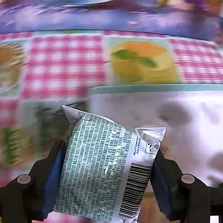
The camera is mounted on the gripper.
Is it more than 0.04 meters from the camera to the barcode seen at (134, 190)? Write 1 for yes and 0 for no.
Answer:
1
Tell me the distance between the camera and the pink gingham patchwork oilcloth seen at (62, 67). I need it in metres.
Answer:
0.264 meters
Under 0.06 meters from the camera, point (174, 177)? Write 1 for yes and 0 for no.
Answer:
0
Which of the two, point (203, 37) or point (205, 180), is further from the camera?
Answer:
Point (203, 37)
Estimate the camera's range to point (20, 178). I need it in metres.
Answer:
0.074 meters
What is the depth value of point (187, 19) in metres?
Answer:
0.302 meters
